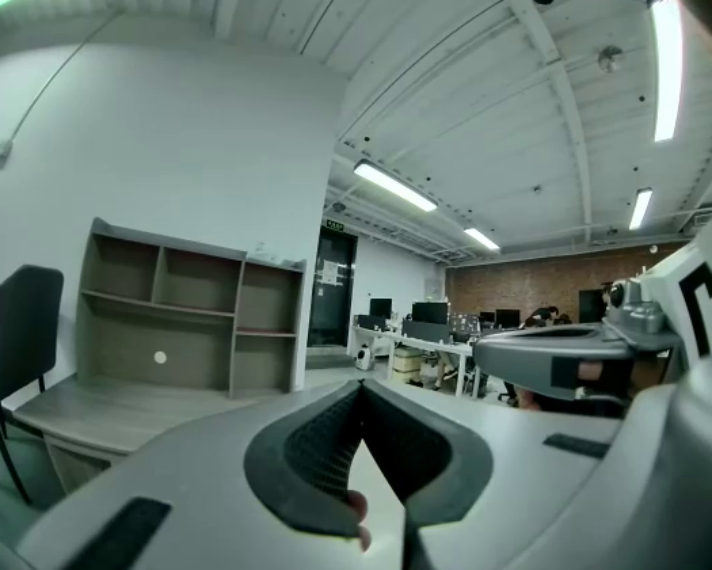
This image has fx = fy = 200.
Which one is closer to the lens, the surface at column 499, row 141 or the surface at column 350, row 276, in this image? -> the surface at column 499, row 141
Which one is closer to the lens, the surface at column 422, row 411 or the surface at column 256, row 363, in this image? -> the surface at column 422, row 411
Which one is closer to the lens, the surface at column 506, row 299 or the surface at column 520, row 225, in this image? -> the surface at column 520, row 225
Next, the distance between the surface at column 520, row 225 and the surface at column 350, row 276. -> approx. 3.40 m
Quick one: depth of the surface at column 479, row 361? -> approx. 0.13 m
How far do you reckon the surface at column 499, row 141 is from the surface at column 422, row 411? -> approx. 2.51 m
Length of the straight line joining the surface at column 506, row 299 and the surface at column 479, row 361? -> approx. 5.22 m
